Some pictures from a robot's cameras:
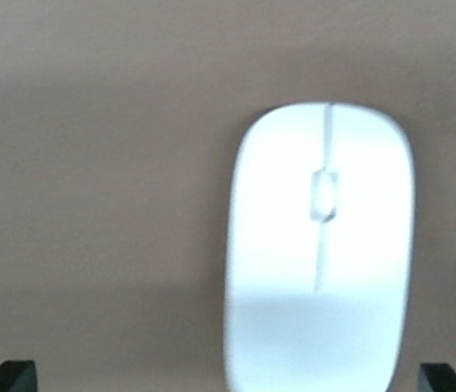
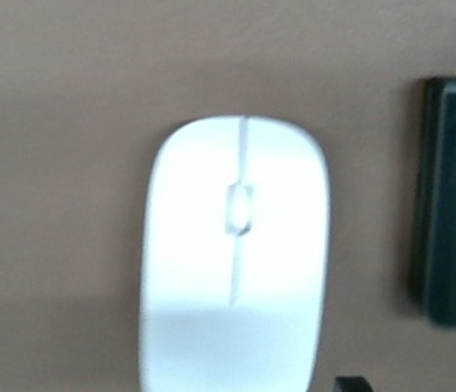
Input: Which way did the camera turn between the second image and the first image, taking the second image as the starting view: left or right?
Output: left
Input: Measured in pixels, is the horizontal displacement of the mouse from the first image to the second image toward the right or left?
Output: left
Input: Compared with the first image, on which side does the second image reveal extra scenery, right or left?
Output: right
